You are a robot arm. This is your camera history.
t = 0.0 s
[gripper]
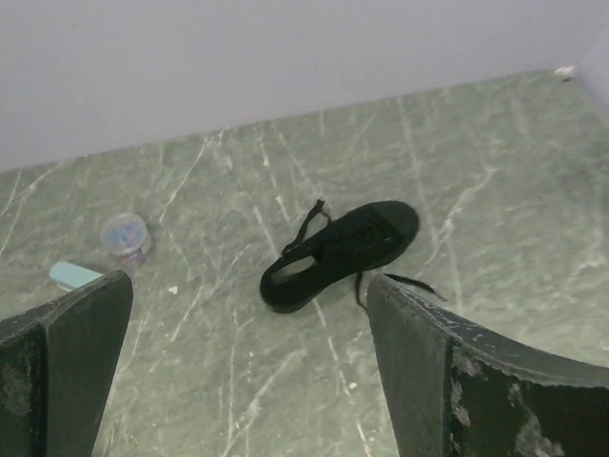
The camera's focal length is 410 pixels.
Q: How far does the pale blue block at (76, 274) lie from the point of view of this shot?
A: Approximately 492 mm.
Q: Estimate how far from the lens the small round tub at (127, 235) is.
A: Roughly 520 mm from the viewpoint.
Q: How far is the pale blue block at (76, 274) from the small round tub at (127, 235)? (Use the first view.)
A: ~79 mm
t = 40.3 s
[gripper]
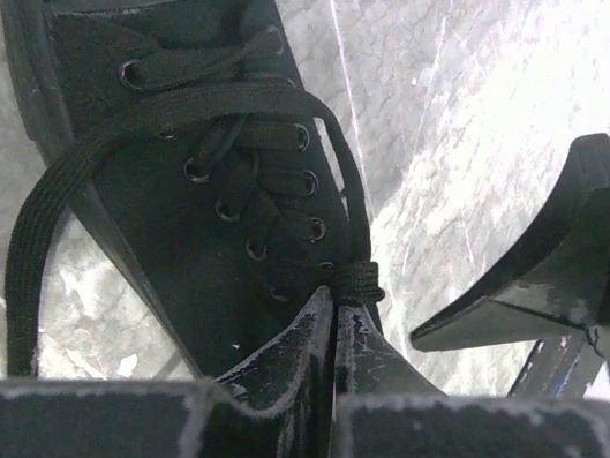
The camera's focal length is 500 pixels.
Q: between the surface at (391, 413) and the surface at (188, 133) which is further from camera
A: The surface at (188, 133) is farther.
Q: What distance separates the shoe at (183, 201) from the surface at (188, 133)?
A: About 22 mm.
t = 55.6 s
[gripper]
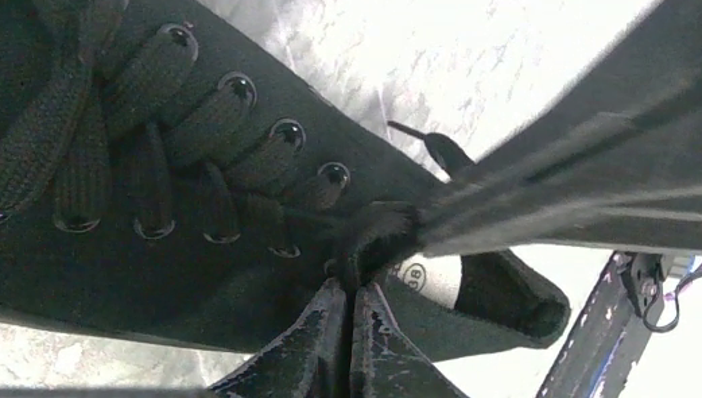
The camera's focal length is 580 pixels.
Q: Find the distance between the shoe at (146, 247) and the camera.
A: I'd estimate 136 mm.
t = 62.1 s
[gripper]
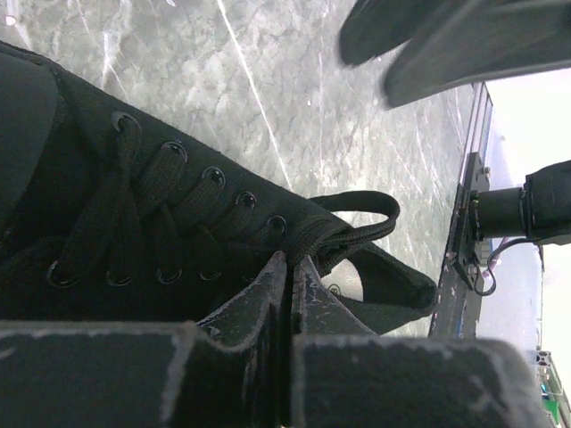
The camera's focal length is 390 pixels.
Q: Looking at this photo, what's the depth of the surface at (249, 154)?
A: 221 mm or so.
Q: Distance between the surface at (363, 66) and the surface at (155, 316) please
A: I'd say 281 mm.
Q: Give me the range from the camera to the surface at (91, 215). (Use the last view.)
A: Maybe 110 mm.
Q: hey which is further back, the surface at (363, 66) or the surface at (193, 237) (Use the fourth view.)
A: The surface at (363, 66) lies farther out.
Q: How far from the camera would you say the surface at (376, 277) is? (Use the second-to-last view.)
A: Depth: 141 mm.
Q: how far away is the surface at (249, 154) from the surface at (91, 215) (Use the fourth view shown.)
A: I'd say 121 mm.
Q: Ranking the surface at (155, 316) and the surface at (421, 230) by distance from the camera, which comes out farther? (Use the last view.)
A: The more distant is the surface at (421, 230).
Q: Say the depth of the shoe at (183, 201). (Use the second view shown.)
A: Estimated at 165 mm.
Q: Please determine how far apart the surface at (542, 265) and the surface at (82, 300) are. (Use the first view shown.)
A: ~644 mm
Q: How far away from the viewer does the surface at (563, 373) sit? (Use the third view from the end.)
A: Close to 424 mm.
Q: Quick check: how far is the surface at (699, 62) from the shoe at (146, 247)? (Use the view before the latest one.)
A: ~117 mm
